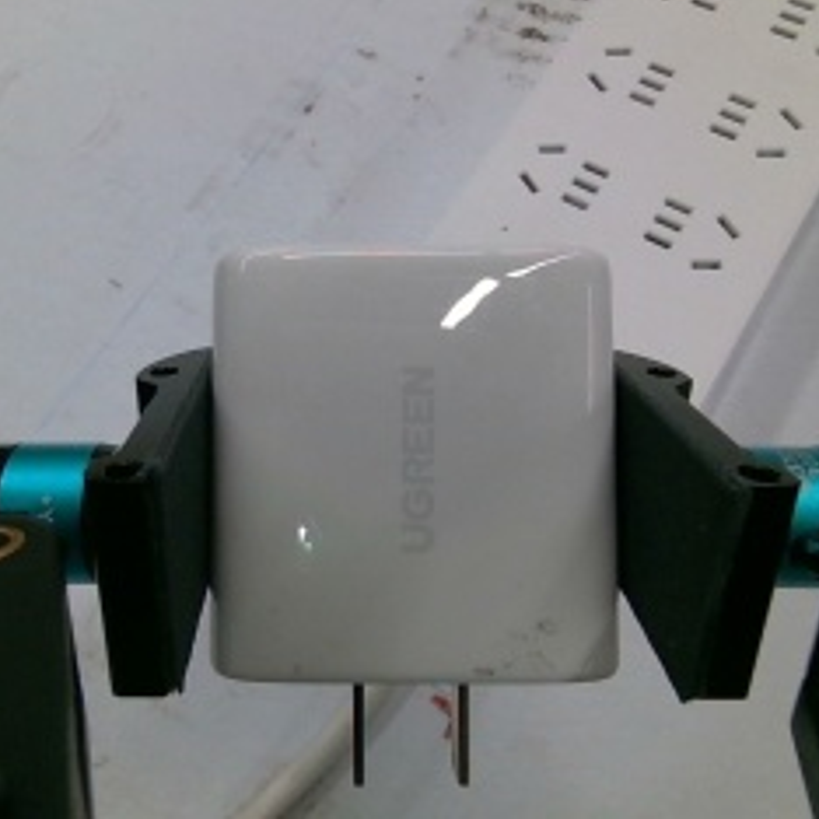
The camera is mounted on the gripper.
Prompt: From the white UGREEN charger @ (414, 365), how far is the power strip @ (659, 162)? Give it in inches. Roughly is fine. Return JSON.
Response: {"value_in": 7}

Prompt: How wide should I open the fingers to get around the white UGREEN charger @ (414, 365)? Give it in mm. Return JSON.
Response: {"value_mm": 40}

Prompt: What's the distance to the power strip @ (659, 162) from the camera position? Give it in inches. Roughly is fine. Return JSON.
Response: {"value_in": 9}

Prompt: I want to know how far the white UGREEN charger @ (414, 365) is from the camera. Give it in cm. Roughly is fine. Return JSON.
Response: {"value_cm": 8}

